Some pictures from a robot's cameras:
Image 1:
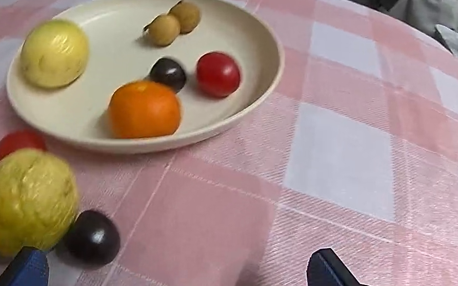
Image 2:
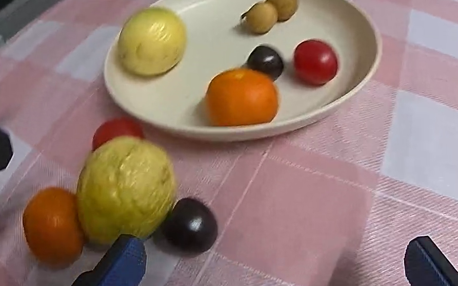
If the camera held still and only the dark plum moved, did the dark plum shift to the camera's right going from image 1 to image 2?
Yes.
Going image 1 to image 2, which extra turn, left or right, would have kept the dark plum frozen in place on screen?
Right.
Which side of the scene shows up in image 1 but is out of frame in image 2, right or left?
Right.
